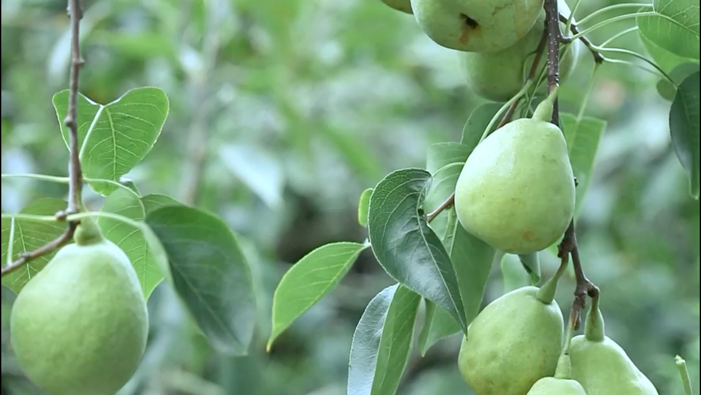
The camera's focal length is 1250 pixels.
Prompt: What's the real length of the dark green leaf seen at 411,240, longest dimension? Tell me briefly.
Response: The maximum extent of the dark green leaf seen at 411,240 is roughly 8.9 centimetres.

Prompt: Okay, and how long is the green pear seen at 518,186? Tell me briefly.
Response: The longest side of the green pear seen at 518,186 is approximately 8.2 centimetres.

Prompt: How far into the scene is the dark green leaf seen at 411,240, counting from the camera? Tell me briefly.
Response: In camera coordinates, the dark green leaf seen at 411,240 has a depth of 65.7 centimetres.

Prompt: For a two-finger grasp, how wide is the green pear seen at 518,186? Tell me briefly.
Response: To grasp the green pear seen at 518,186, the gripper must open about 5.8 centimetres.

Prompt: Depth to the pear stem seen at 551,286, please. Tell me briefly.
Response: The camera sees the pear stem seen at 551,286 at a depth of 67.3 centimetres.

